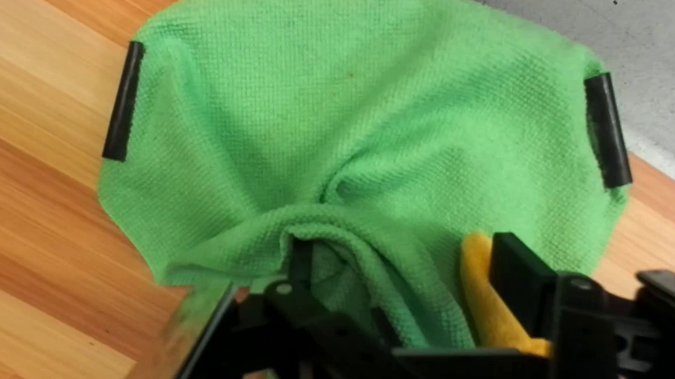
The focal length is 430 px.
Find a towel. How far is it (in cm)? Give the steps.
Location: (289, 115)
Opposite edges: (99, 174), (629, 174)
Size in pixels = 629 - 99 = 530 px
Physical size ≈ 21.4 cm
Depth = focal length * physical size / size in pixels = 430 * 21.4 / 530 = 17.4 cm
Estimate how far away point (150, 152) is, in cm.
17.3
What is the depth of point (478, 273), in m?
0.161
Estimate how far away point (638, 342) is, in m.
0.113
